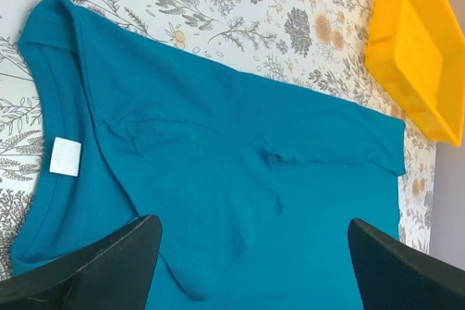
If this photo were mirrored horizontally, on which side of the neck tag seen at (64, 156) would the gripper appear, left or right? left
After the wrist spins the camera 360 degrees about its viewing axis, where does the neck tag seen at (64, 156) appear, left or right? left
